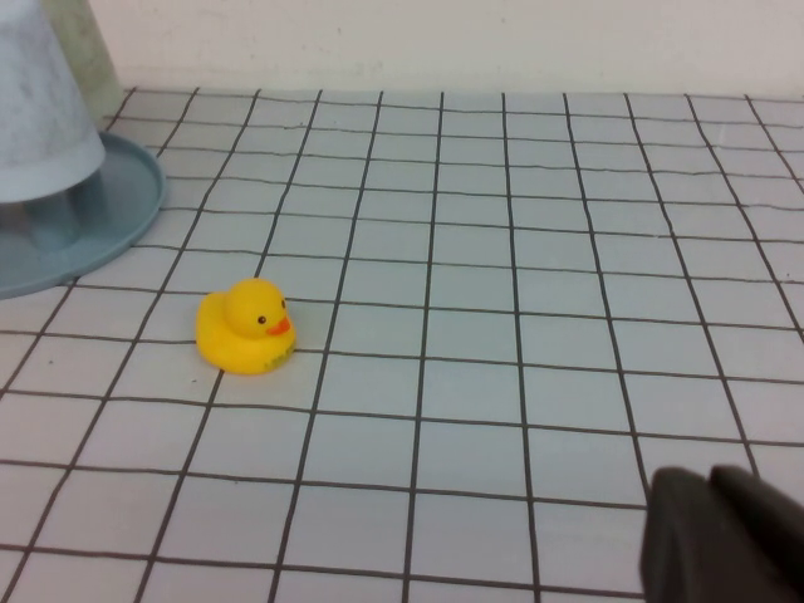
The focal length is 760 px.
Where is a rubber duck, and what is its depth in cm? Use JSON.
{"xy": [244, 327], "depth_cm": 32.7}
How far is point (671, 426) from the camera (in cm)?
32.6
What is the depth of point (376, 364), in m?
0.348
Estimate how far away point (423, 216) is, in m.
0.437
